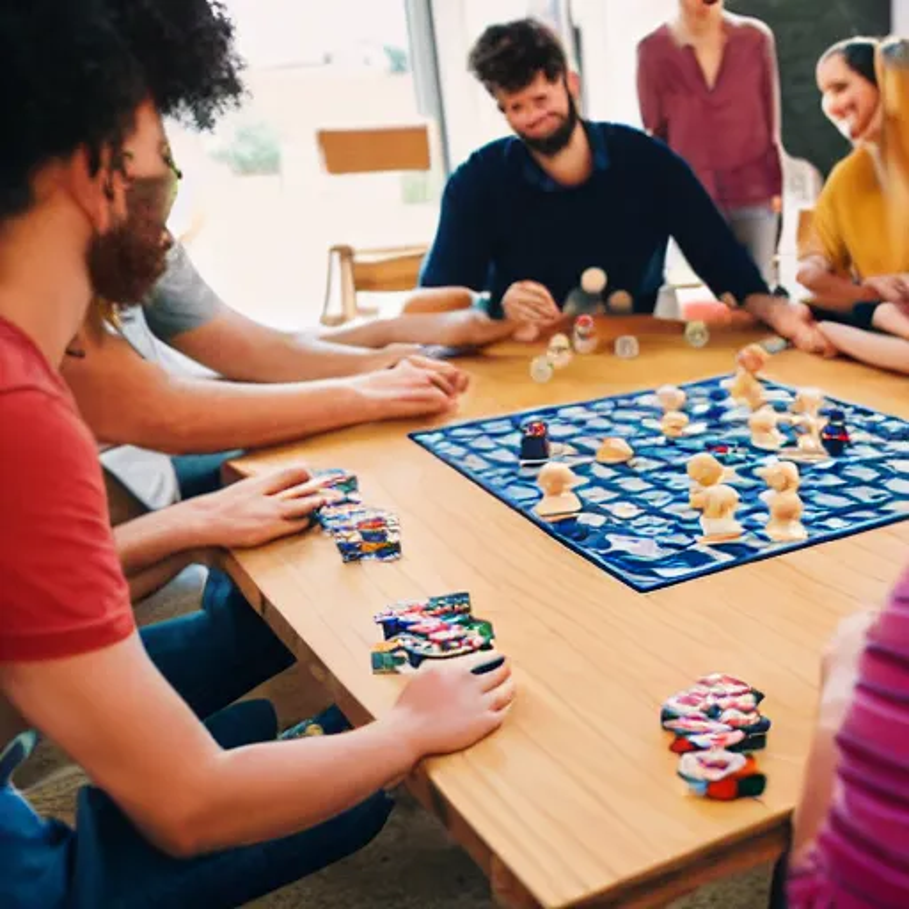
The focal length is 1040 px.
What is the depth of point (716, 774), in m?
0.672
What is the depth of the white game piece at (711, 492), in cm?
103.4
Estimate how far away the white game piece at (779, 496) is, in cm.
103.7
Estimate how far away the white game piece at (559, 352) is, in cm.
171.4
